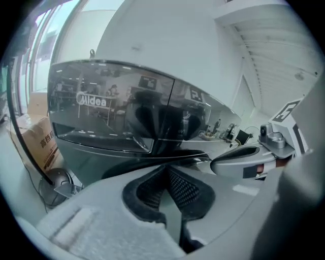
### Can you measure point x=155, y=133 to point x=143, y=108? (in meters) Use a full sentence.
A straight line from point x=155, y=133 to point x=143, y=108 would be 0.044 meters long.

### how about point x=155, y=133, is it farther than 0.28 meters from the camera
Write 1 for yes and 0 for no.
0

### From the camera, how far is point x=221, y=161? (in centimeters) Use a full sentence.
From where the picture was taken, point x=221, y=161 is about 9.8 centimeters away.

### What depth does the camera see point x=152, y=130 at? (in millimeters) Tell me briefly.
The camera is separated from point x=152, y=130 by 123 millimeters.

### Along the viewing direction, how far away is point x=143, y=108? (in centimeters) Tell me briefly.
Looking through the camera, point x=143, y=108 is about 11.1 centimeters away.

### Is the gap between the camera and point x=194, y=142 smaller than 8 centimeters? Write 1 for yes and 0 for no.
0

